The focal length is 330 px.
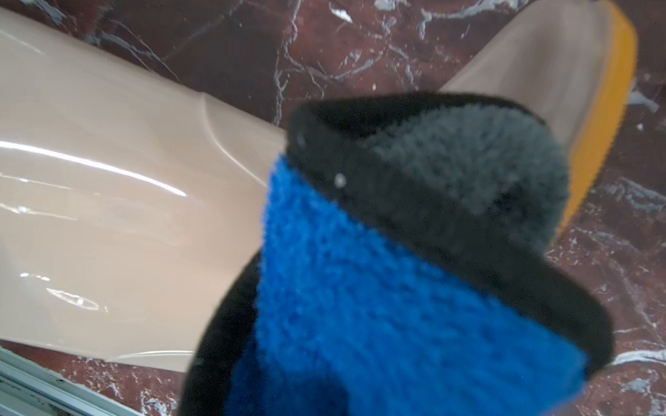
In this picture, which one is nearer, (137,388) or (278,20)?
(278,20)

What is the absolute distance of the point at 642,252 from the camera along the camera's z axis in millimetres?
187

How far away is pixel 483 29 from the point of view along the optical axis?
200 mm

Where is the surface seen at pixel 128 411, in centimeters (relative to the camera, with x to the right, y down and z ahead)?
(-15.4, 14.5, 25.8)

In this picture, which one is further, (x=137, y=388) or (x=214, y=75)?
(x=137, y=388)

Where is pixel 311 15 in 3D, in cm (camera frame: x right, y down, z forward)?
(-1.3, -11.6, 22.0)

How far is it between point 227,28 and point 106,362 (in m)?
0.243

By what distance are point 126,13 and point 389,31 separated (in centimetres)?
18.3

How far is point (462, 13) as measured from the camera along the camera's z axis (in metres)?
0.202

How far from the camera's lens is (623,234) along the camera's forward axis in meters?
0.188

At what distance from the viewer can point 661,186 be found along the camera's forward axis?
0.603ft

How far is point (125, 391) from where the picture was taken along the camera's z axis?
25.6 cm

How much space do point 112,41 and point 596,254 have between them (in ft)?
1.142

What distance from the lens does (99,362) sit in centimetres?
25.8

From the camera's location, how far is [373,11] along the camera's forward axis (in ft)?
0.697

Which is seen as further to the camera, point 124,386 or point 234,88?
point 124,386

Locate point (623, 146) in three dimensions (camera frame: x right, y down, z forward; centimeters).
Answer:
(17.4, -3.4, 18.7)

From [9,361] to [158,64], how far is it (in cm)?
25.9

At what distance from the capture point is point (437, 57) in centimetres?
20.6

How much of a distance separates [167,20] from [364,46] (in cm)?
13.7
